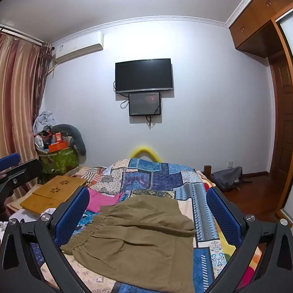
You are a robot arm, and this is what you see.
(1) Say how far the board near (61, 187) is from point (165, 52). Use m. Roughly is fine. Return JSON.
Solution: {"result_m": 1.9}
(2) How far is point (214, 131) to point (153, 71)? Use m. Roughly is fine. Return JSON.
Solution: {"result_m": 1.1}
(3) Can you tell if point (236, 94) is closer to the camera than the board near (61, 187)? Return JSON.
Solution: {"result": false}
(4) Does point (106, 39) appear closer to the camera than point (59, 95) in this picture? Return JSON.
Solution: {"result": true}
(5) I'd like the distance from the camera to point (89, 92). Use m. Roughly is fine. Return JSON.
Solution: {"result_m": 1.8}
